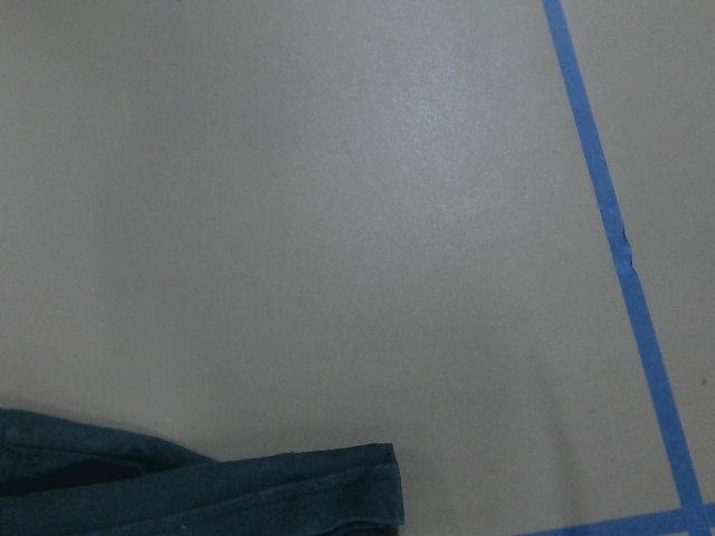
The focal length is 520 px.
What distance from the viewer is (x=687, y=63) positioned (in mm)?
283

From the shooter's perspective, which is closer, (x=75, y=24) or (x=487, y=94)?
(x=487, y=94)

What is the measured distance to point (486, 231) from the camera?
0.880 ft

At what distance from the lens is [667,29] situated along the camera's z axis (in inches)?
11.33

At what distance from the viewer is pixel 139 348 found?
0.264 meters

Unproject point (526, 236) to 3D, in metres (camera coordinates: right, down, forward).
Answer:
(0.086, -0.016, 0.266)

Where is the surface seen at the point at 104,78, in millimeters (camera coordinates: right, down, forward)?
(-148, -110, 301)

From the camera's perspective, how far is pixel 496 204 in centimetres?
27.1

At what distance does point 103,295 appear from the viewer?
27.2cm

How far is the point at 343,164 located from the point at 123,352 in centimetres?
15.1

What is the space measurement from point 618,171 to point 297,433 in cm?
21.2

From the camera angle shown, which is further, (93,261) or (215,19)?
(215,19)

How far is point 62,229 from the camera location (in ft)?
0.922

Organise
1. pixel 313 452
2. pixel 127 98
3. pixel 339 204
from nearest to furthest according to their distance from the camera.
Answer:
pixel 313 452 < pixel 339 204 < pixel 127 98

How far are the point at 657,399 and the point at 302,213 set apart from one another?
0.197 meters

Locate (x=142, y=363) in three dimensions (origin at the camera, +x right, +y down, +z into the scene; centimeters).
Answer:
(-11.0, 4.9, 26.3)

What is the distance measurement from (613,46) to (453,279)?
0.162 meters

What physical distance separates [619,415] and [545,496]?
0.169 feet

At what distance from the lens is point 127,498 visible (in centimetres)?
23.7

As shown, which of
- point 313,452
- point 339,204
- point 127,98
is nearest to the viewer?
point 313,452

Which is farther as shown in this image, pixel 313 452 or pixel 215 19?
pixel 215 19

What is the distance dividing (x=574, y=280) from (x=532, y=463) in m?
0.091

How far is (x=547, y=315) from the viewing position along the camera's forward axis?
0.256 m
